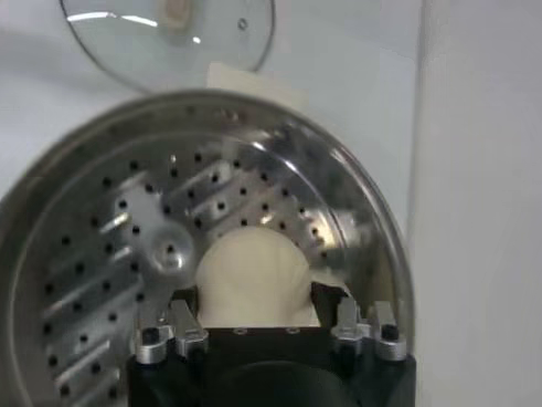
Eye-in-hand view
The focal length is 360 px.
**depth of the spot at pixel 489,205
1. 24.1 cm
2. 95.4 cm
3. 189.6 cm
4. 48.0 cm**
4

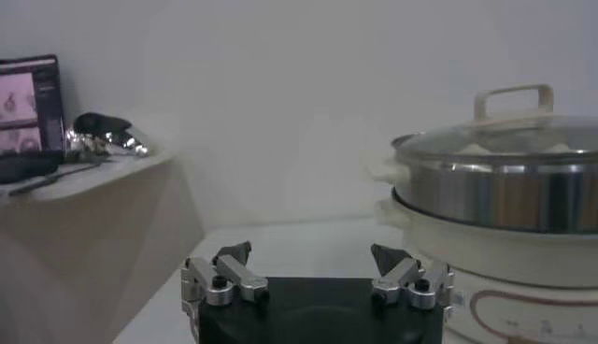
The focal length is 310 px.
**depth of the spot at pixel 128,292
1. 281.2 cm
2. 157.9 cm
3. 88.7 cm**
3

